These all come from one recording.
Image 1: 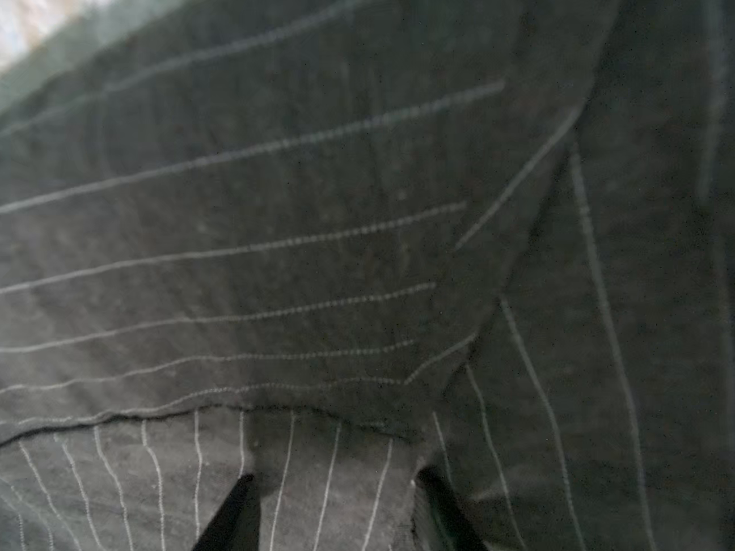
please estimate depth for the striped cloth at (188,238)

71 mm

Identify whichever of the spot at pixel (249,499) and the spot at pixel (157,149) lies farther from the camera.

The spot at pixel (249,499)

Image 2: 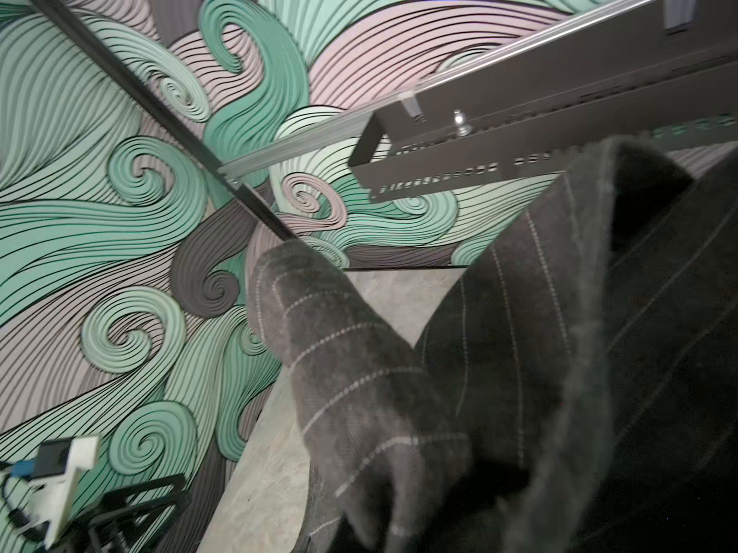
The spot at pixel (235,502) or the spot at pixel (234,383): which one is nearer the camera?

The spot at pixel (235,502)

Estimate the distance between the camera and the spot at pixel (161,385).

728 mm

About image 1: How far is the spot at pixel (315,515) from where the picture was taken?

96 mm

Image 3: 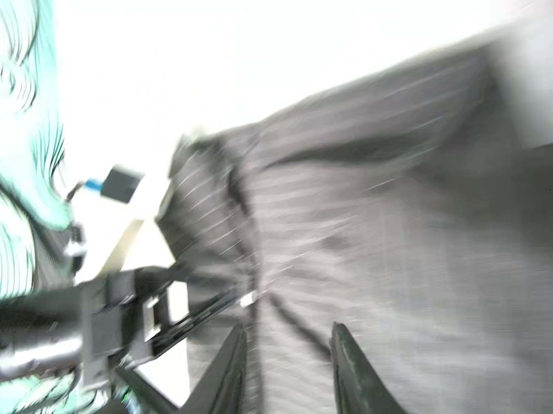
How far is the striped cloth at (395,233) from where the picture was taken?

160 mm

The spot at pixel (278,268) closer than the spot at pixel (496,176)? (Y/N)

N

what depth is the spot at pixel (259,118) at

217 mm

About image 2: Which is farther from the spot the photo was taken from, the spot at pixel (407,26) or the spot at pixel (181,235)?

The spot at pixel (181,235)

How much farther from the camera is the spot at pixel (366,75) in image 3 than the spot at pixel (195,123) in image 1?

101 mm

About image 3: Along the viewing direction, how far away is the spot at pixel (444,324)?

148 mm

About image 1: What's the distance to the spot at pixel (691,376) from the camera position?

66 mm

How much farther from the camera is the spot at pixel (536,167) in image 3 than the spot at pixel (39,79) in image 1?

45 mm

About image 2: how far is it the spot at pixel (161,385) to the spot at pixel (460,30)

849 mm

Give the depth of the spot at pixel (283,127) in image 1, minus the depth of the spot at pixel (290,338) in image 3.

-154 mm

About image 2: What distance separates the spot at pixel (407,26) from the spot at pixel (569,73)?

202 mm

